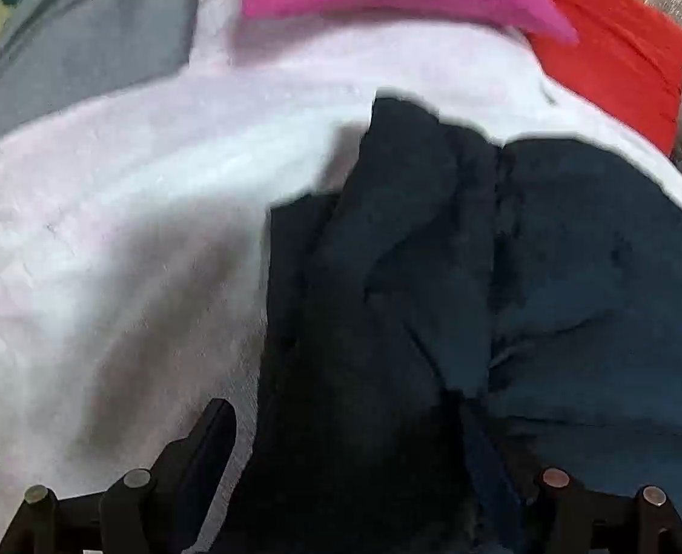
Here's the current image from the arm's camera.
What's the depth of the surface at x=111, y=369 in this frame (cm)?
=> about 14.1cm
Could you check which is nearer to the camera, the folded grey garment seen at x=101, y=32 or the dark navy garment seen at x=585, y=286?
=> the dark navy garment
Please tell me the depth of the surface at x=403, y=195 as seen from the camera. Use cm.
=> about 15.5cm
Find the depth of the surface at x=151, y=80. Use cm.
=> about 28.6cm
Range to the surface at x=186, y=200 (cm)?
=> about 20.1cm
Tell me the distance between the surface at x=656, y=402 and the dark navy garment seen at x=585, y=286. Use cm.
=> about 6.3cm
